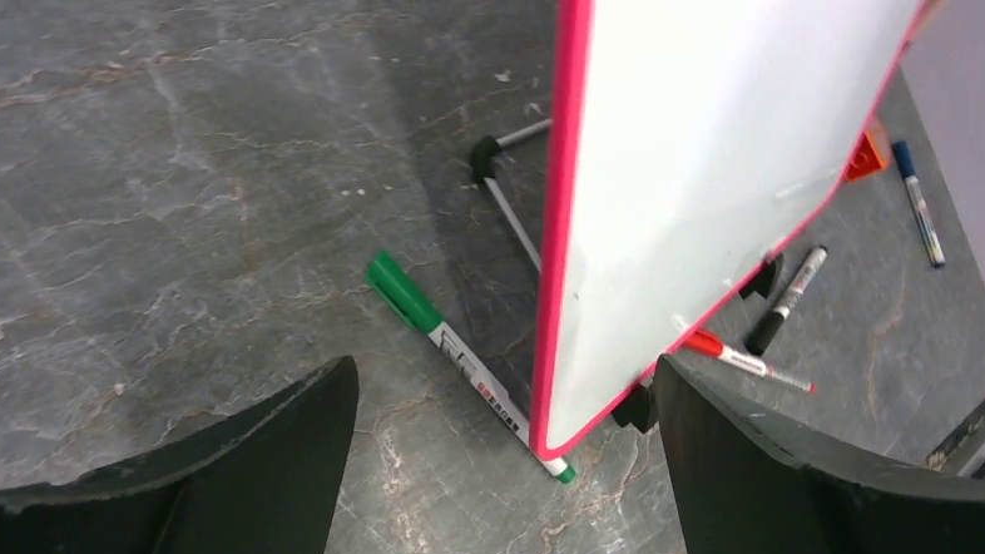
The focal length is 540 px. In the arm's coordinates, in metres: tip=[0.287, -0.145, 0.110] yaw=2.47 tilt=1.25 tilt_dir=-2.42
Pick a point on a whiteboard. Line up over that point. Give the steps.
Whiteboard: at (701, 151)
Going straight down, the gripper lands at: (394, 412)
Offset right in the picture ≈ 0.076 m
Offset up in the picture ≈ 0.088 m
Picture right, in the arm's axes = (cos(yaw), sin(yaw)) = (cos(2.47), sin(2.47)) = (-0.783, 0.622)
Picture up, in the arm's axes = (-sin(yaw), cos(yaw)) = (-0.622, -0.783)
Move = offset right · picture right + offset up · picture up = 0.076 · (-0.783, 0.622) + 0.088 · (-0.622, -0.783) = (-0.114, -0.022) m
New position = tip + move = (0.287, -0.145) + (-0.114, -0.022) = (0.173, -0.167) m
Distance to move = √((-0.114)² + (-0.022)²) = 0.116 m
Lined up already (within 0.02 m)? 0.116 ≥ 0.02, so no
